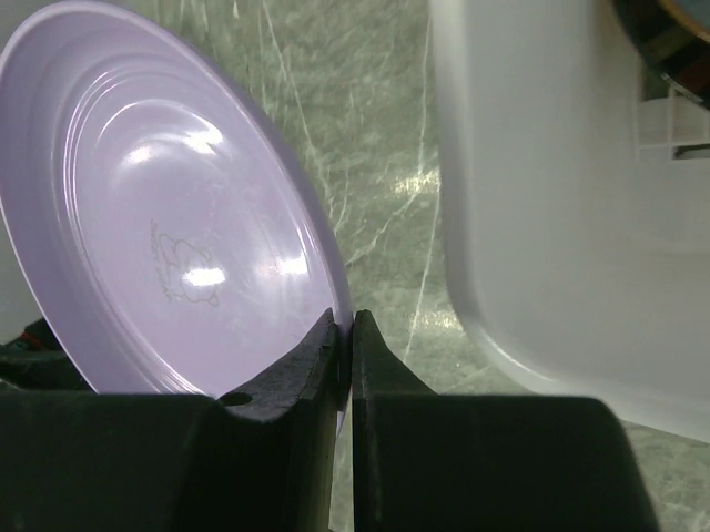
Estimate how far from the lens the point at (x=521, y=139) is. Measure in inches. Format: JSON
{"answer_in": 12}

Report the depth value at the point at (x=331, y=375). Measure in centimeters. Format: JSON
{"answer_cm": 10}

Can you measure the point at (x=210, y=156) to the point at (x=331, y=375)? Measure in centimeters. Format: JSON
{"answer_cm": 10}

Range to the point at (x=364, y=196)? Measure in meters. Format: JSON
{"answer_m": 0.39}

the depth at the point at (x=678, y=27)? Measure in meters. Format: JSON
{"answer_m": 0.17}

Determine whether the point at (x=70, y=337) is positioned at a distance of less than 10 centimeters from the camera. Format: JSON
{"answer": false}

